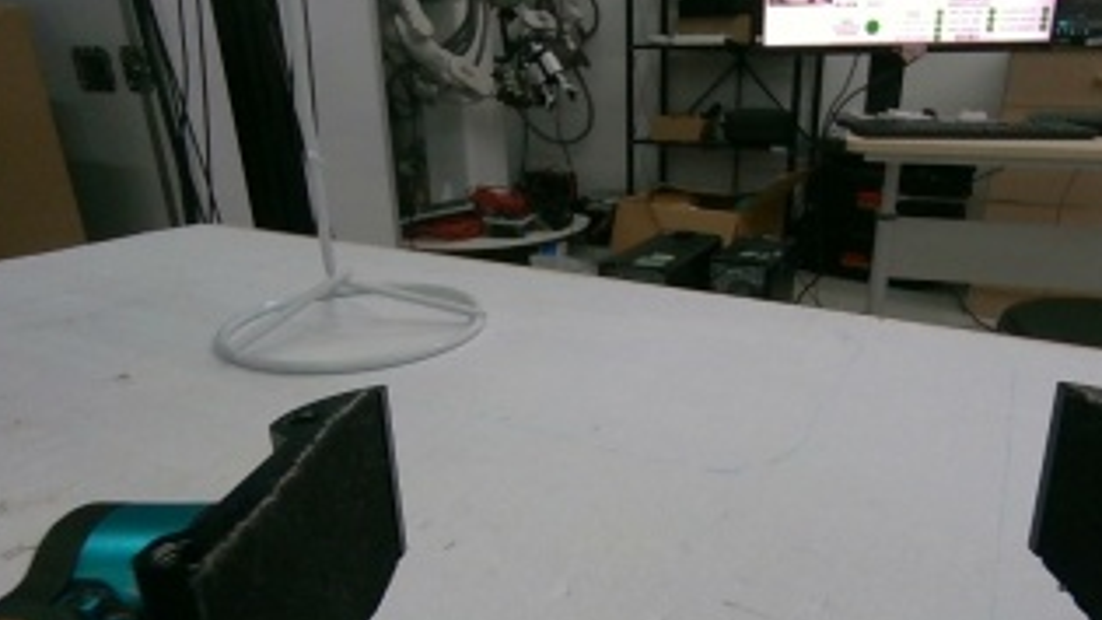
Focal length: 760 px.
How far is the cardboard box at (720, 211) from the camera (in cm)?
273.7
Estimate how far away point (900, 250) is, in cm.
179.2
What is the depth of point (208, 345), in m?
0.389
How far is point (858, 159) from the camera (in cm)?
266.3
